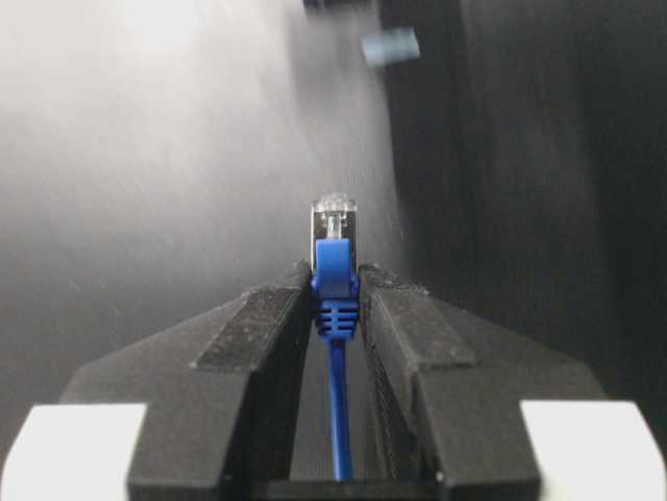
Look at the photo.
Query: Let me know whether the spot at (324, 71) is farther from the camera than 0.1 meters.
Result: yes
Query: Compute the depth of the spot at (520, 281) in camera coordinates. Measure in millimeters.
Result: Its depth is about 206 millimeters.
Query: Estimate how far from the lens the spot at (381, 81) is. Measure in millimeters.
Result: 229 millimeters or so.
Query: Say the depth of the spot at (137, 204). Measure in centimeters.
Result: Estimated at 23.3 centimeters.
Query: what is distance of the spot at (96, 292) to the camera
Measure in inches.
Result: Close to 9.0 inches.
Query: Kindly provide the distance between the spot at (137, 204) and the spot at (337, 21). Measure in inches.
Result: I get 3.7 inches.
